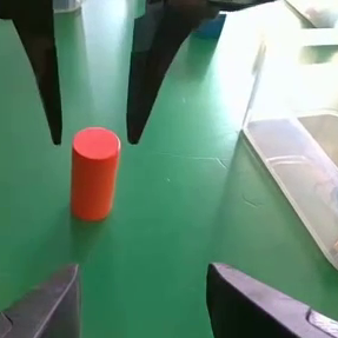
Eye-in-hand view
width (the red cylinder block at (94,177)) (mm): 27
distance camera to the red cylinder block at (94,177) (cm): 23
